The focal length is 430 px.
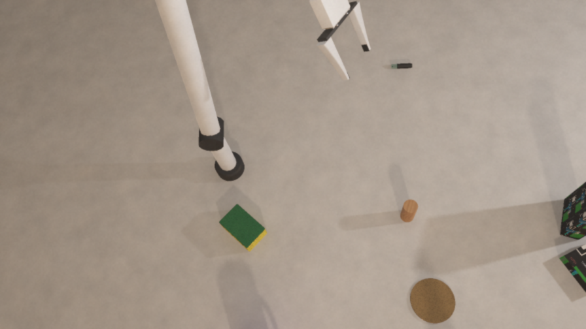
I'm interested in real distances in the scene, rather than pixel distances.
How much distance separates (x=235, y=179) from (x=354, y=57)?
19.25 inches

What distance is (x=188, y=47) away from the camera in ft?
2.244

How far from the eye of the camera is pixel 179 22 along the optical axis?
0.634m

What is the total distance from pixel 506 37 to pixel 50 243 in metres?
1.328

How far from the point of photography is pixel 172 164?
45.16 inches

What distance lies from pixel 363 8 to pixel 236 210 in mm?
734

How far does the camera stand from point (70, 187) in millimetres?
1152

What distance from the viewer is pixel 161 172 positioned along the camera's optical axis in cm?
114.0

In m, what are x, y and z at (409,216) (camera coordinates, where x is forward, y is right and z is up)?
(0.972, 0.261, -0.116)

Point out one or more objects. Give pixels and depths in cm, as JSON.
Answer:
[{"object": "coaster", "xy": [432, 300], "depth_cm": 92.5}, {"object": "sponge", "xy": [243, 227], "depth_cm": 100.9}, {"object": "cylinder", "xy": [409, 210], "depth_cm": 95.3}, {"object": "plug", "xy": [401, 66], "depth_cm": 118.9}]

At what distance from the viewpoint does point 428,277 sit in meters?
0.951

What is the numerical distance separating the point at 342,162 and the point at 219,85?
431 mm

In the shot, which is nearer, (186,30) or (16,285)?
(186,30)

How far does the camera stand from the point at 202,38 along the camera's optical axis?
133.2 centimetres

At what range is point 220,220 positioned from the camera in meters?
1.023

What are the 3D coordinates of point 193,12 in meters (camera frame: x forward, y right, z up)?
(1.383, -0.316, 0.485)

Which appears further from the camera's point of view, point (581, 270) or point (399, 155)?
point (399, 155)

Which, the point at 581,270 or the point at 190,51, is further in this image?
the point at 581,270
